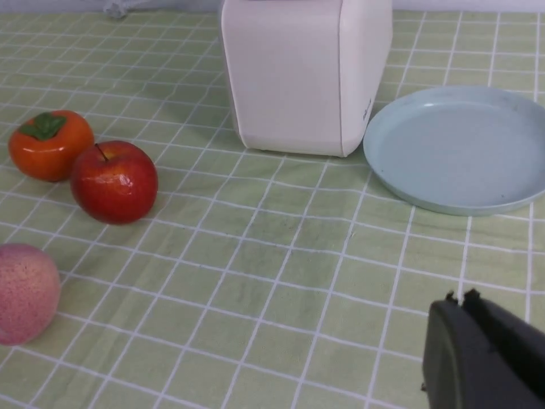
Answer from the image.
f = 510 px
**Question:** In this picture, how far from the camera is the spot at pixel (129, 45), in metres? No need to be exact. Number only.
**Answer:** 0.83

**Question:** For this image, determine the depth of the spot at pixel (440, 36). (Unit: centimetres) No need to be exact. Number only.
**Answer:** 70

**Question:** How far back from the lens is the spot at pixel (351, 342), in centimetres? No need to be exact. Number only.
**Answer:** 39

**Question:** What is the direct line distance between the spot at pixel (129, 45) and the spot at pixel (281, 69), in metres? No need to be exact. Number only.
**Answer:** 0.45

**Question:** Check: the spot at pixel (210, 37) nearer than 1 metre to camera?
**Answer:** Yes

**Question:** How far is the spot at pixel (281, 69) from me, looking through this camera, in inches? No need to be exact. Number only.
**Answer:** 18

